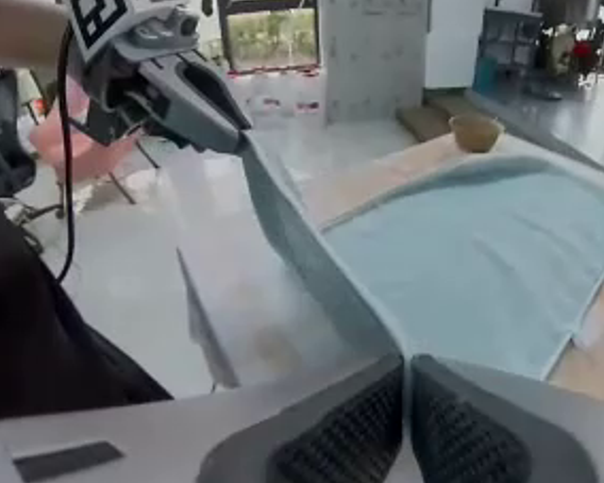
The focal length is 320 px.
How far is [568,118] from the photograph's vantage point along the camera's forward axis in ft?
6.022

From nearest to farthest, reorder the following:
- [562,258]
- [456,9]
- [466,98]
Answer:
[562,258] < [456,9] < [466,98]

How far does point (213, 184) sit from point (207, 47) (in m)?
1.817

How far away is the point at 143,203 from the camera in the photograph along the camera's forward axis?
2205mm

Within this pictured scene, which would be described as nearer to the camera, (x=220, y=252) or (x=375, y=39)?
(x=220, y=252)

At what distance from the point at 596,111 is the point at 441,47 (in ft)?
5.274

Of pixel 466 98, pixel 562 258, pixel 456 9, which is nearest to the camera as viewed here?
pixel 562 258

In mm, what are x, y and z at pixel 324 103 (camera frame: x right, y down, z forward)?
(156, -1237, 2757)

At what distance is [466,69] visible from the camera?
2503mm

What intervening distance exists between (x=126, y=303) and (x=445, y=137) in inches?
60.21

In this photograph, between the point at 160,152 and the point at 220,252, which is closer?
the point at 220,252

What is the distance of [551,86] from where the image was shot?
2491 millimetres

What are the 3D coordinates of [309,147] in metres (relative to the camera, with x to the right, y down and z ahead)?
(0.040, -0.744, 2.547)

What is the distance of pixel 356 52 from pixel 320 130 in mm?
777

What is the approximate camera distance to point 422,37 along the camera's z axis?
2387 millimetres

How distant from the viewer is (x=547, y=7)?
219.3 centimetres

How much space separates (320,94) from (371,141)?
2.175 ft

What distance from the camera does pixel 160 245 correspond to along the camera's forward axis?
181.4cm

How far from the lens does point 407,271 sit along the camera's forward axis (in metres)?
0.353

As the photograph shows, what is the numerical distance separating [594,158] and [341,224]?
74.56 inches

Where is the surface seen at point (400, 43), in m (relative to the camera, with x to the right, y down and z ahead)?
(0.793, -1.769, 2.440)

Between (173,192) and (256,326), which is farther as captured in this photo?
(173,192)

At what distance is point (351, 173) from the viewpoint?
55.2 centimetres
